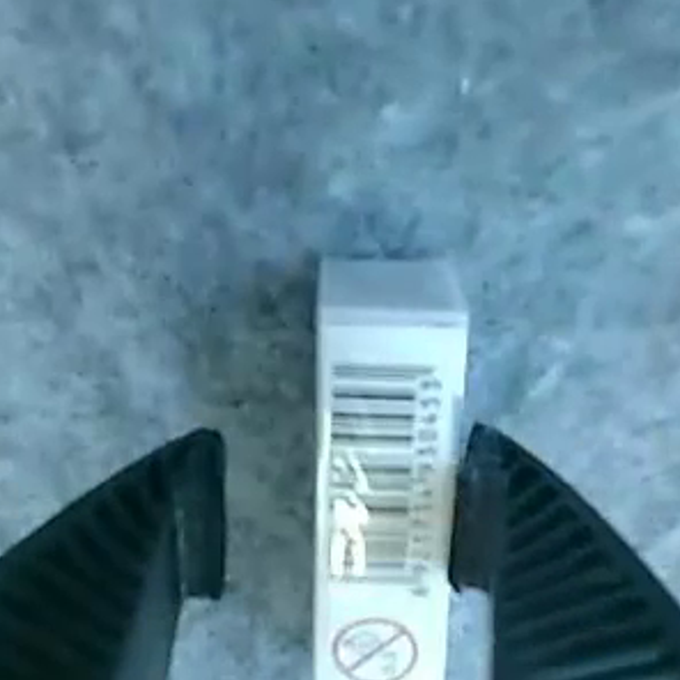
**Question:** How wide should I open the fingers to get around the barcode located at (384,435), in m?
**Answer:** 0.012m or so.

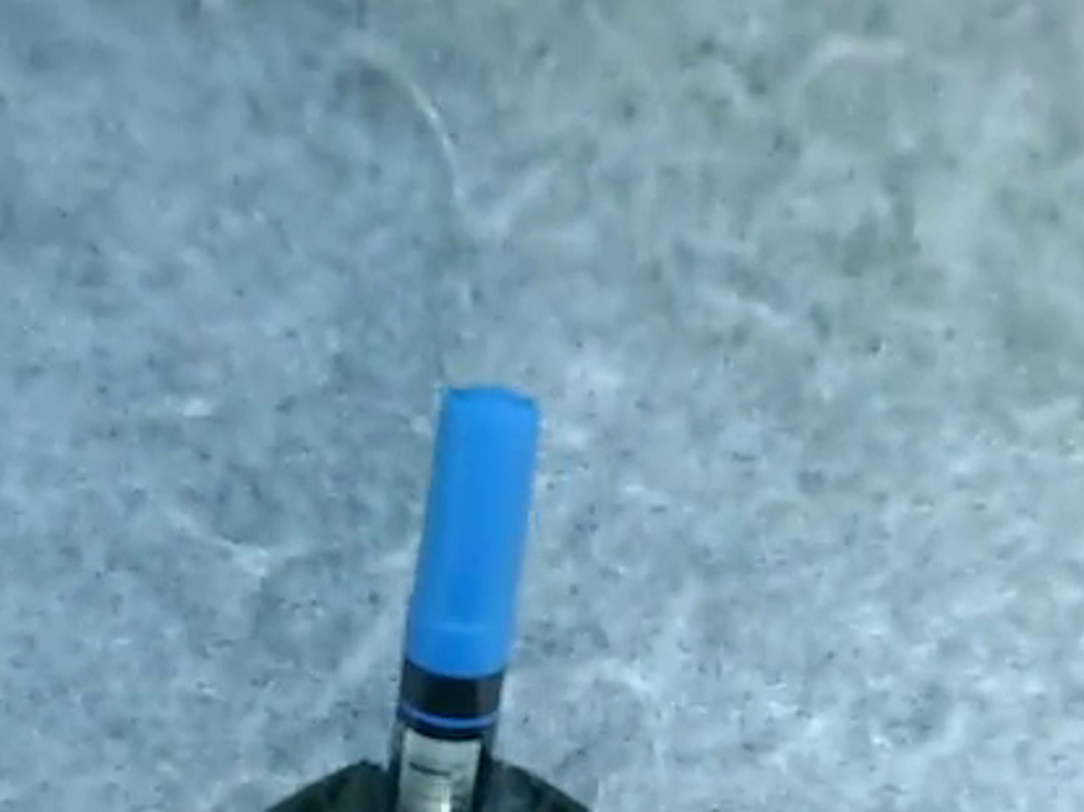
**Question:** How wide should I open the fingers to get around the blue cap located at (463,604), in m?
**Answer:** 0.010m or so.

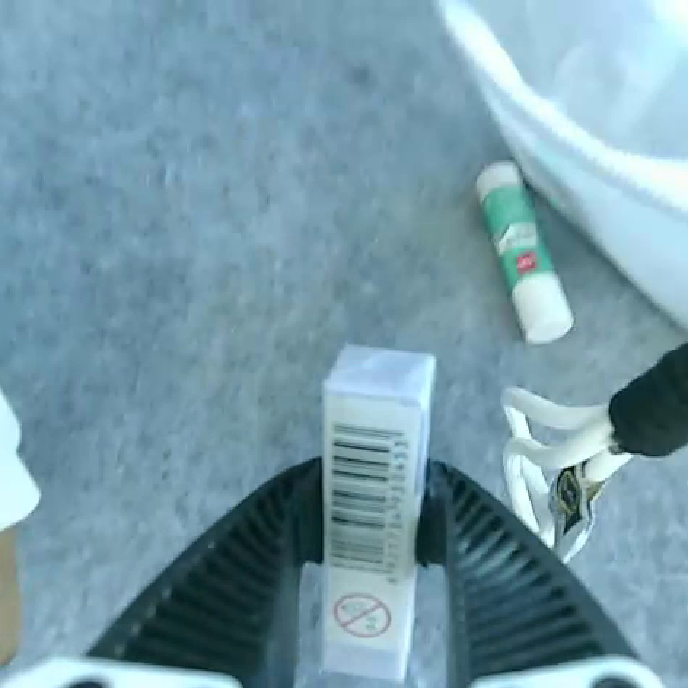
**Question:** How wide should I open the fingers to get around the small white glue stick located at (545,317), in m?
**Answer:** 0.019m or so.

